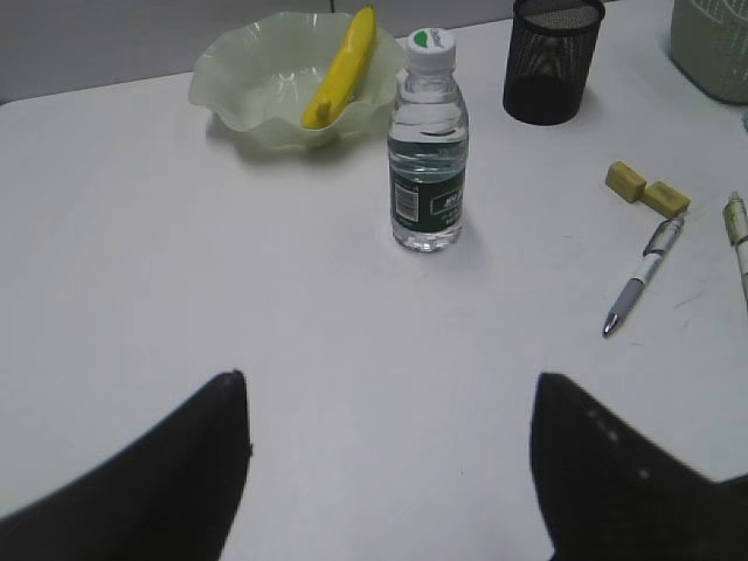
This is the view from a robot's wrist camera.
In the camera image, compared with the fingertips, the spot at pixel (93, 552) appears lower.
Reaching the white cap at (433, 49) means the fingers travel 0.032 meters right, 0.069 meters up and 0.279 meters forward.
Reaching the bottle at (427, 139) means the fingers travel 0.031 meters right, 0.013 meters up and 0.293 meters forward.
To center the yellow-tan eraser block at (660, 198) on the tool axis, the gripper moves 0.231 meters right and 0.048 meters down.
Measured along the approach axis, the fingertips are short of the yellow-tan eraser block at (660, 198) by 0.365 meters.
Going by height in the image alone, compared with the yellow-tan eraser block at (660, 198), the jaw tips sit lower.
